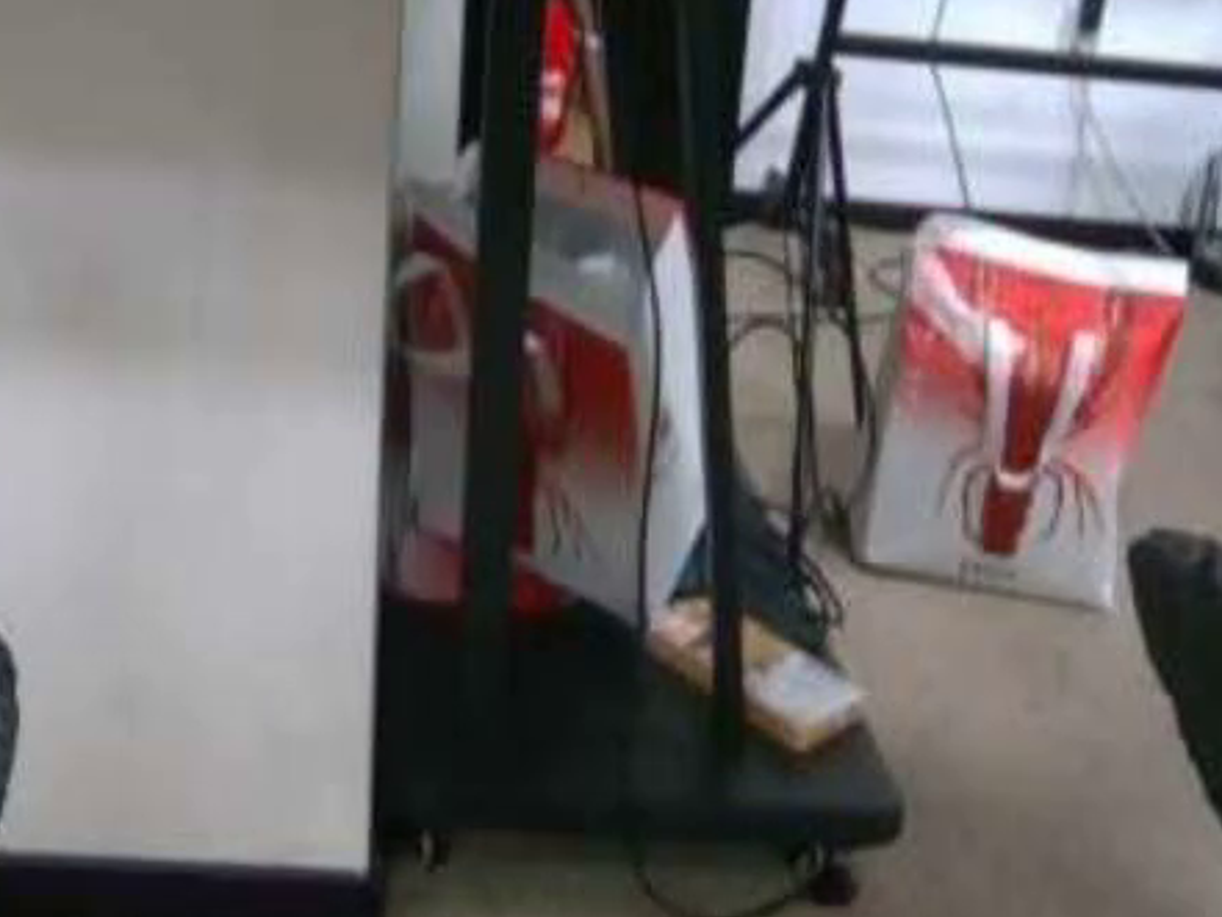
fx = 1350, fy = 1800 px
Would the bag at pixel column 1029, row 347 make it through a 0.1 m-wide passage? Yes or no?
no
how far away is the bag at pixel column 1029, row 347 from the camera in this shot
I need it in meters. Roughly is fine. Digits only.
1.5
